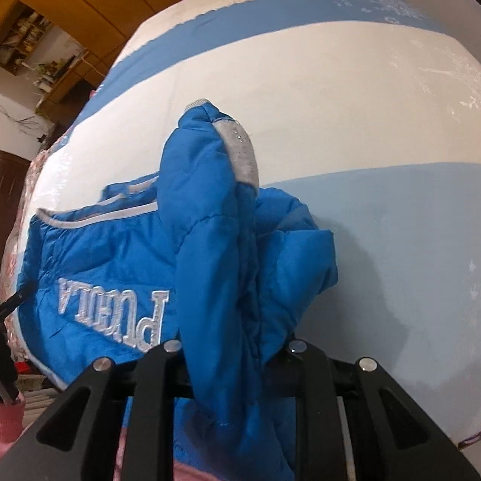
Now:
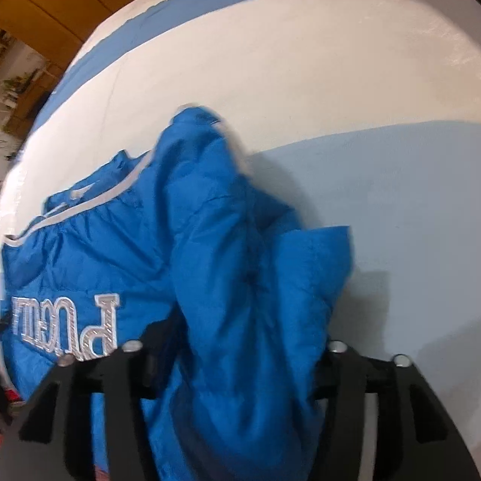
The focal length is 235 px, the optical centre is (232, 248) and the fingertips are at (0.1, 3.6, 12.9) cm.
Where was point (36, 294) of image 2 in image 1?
[101, 282]
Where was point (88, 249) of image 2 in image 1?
[150, 248]
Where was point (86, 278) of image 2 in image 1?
[148, 274]
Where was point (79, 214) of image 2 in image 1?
[145, 213]
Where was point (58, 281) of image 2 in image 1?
[126, 275]
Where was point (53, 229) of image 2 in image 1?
[120, 224]
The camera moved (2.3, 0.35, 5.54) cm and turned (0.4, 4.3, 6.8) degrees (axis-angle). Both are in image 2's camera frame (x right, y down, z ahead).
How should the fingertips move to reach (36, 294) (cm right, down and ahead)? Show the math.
In image 1: (101, 282)
Lens distortion: too large to triangulate
Estimated depth ~ 16.4 cm
Right of the camera ~ -19.0 cm
Down from the camera ~ 4.4 cm
Offset = (right, down, depth) - fingertips = (-19.0, 4.4, 16.4) - (0.1, 3.6, 12.9) = (-19.1, 0.8, 3.5) cm
If I closed now, would that point be between the fingertips? no
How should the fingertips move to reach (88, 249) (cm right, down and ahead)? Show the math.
In image 1: (150, 248)
Lens distortion: too large to triangulate
Estimated depth ~ 15.1 cm
Right of the camera ~ -10.8 cm
Down from the camera ~ 0.1 cm
Offset = (right, down, depth) - fingertips = (-10.8, 0.1, 15.1) - (0.1, 3.6, 12.9) = (-10.9, -3.5, 2.2) cm
If I closed now, would that point be between the fingertips? no
